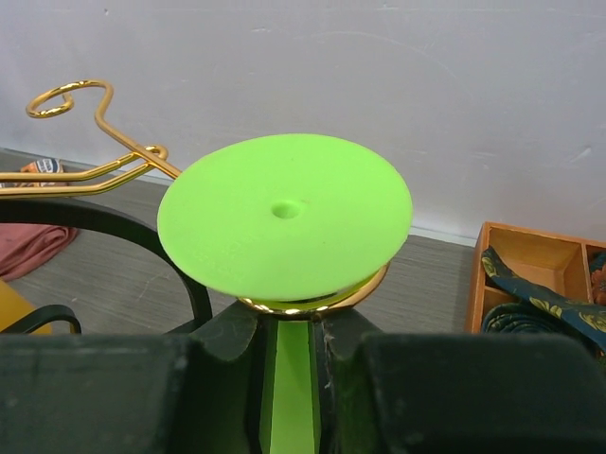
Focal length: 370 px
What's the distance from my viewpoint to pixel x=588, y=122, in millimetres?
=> About 312 millimetres.
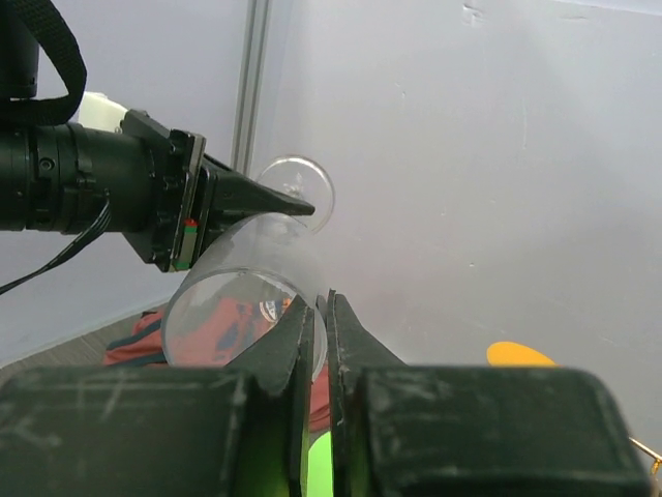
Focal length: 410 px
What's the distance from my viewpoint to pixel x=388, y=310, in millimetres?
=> About 720 millimetres.
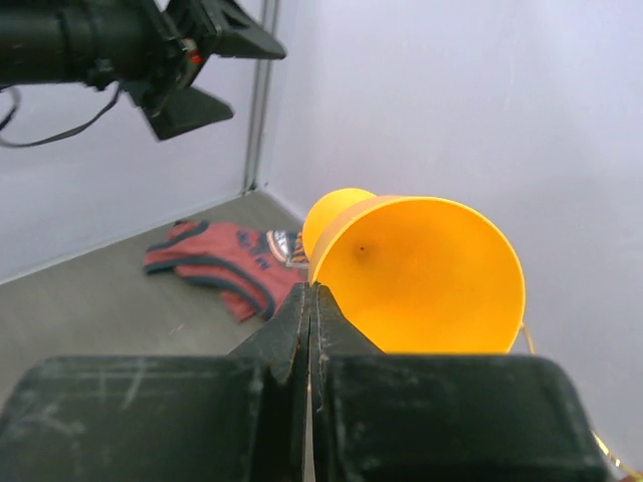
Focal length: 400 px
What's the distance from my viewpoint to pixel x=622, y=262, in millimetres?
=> About 529 millimetres.
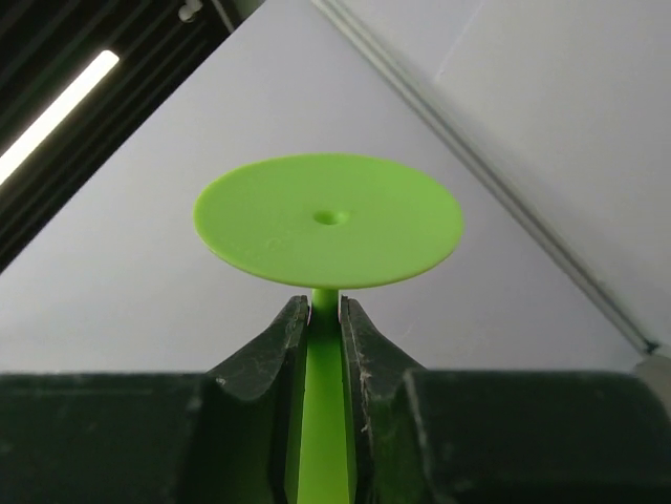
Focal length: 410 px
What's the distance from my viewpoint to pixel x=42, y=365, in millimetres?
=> About 823 millimetres.
